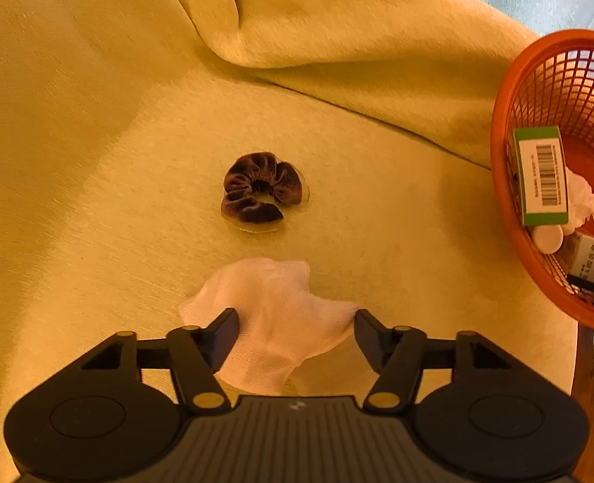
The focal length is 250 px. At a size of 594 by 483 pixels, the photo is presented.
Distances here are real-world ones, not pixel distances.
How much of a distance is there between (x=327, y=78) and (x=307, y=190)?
0.383 feet

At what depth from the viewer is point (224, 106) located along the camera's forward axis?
0.684ft

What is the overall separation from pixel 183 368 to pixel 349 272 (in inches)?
4.99

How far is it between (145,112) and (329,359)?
279 mm

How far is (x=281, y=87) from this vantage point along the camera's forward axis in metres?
0.219

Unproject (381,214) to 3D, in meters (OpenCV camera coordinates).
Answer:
(0.065, -0.021, 0.186)

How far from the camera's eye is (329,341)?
12.9 centimetres

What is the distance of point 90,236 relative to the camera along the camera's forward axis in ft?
0.547

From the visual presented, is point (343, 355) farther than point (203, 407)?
Yes

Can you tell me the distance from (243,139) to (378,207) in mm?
125

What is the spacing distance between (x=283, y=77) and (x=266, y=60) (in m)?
0.026

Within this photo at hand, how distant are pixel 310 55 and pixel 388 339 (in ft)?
0.729

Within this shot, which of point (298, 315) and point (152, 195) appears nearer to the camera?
point (298, 315)

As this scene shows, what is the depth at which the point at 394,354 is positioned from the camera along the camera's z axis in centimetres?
7.5

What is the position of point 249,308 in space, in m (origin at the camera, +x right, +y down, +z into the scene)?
(-0.026, 0.037, 0.133)

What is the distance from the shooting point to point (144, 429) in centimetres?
3.9

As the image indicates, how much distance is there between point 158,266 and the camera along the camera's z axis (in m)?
0.160

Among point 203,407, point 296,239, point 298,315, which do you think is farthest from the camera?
point 296,239

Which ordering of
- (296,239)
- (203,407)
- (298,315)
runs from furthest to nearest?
1. (296,239)
2. (298,315)
3. (203,407)

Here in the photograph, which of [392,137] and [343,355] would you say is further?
[392,137]

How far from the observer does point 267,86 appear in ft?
0.714

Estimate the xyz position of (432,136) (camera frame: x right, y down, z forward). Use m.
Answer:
(0.129, -0.101, 0.202)

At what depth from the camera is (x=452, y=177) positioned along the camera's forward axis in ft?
0.660
